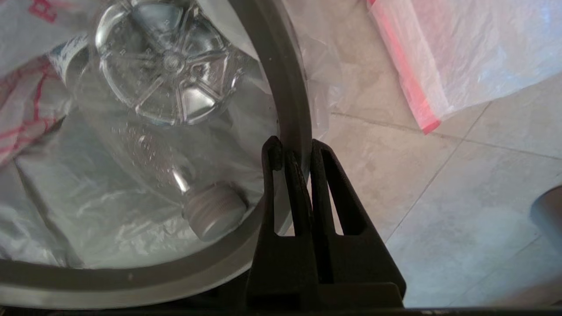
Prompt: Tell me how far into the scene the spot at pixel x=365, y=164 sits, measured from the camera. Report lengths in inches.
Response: 18.4 inches

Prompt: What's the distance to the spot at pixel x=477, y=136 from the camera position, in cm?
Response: 41.9 centimetres

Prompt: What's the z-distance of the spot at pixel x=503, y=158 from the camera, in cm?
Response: 44.5 centimetres

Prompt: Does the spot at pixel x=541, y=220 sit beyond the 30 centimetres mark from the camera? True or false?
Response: True

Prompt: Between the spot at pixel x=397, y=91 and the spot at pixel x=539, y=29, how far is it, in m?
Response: 0.151 metres

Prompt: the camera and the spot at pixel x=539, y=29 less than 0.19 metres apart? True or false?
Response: False

